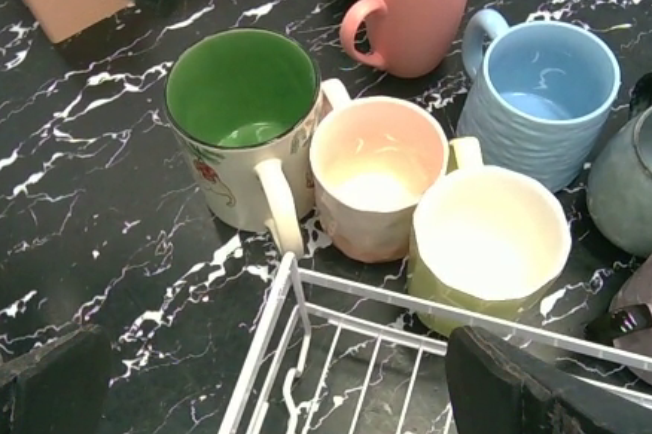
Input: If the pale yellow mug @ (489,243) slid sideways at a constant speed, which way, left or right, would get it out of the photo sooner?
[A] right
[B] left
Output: [A] right
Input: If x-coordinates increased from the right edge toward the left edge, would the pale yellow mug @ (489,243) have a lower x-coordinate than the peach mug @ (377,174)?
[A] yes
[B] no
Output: [A] yes
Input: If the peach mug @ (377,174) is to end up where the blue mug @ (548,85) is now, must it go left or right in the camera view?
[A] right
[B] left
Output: [A] right
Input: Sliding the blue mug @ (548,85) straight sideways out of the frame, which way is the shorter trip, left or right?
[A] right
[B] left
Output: [A] right
